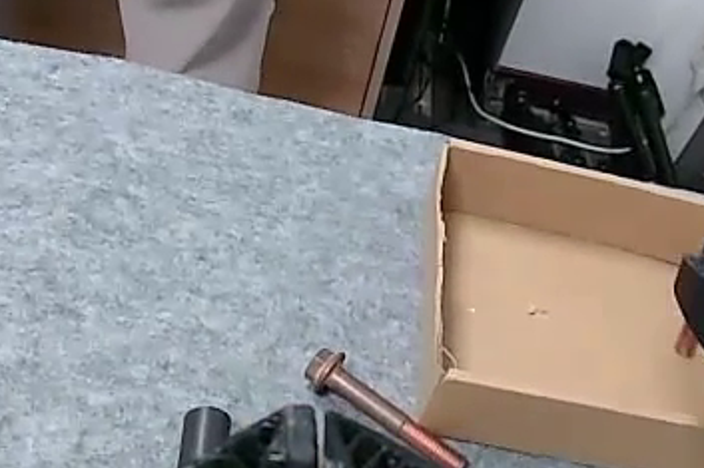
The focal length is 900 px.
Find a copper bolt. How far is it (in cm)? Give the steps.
Location: (328, 375)
Endpoints: (310, 361), (448, 444)
Size in the image = sqrt((448 - 310)^2 + (444 - 361)^2) = 161 px
Real size: about 6.4 cm
Depth = focal length * real size / size in the image = 900 * 6.4 / 161 = 35.8 cm
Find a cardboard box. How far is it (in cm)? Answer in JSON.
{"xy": [553, 323], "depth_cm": 42.0}
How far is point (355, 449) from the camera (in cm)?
12.5
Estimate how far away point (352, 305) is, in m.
0.405
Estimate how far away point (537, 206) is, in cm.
45.4
